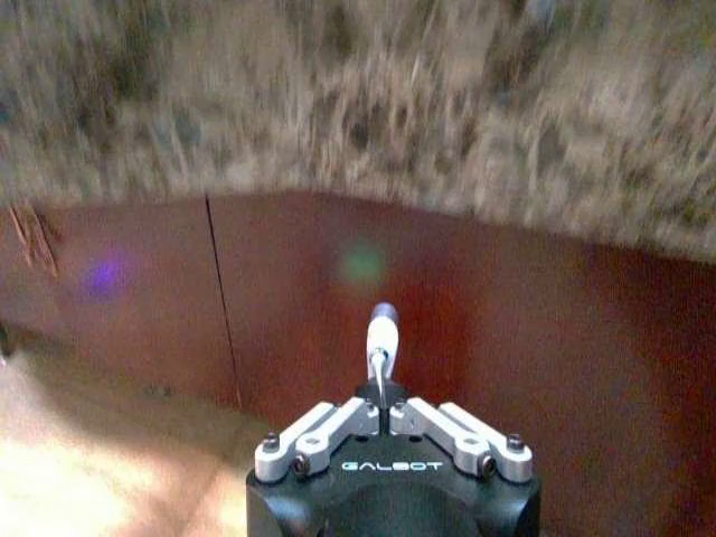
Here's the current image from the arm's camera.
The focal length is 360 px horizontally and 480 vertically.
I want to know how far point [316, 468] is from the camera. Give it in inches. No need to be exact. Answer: 5
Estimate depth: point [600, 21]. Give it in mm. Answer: 266
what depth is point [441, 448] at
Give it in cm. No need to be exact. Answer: 13
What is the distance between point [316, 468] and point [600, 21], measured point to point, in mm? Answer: 306
